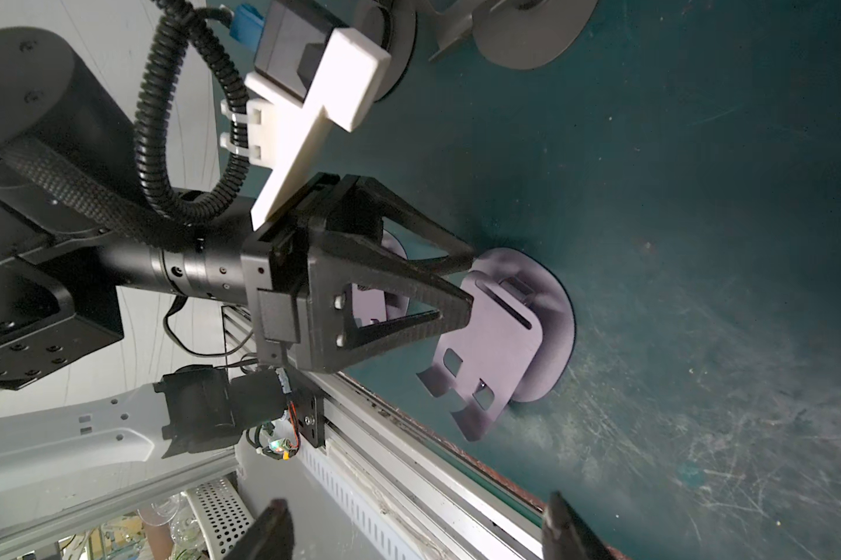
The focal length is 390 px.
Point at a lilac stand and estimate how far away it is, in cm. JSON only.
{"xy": [500, 360], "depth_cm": 22.9}
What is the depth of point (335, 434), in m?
0.444
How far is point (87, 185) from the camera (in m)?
0.152
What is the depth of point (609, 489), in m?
0.205
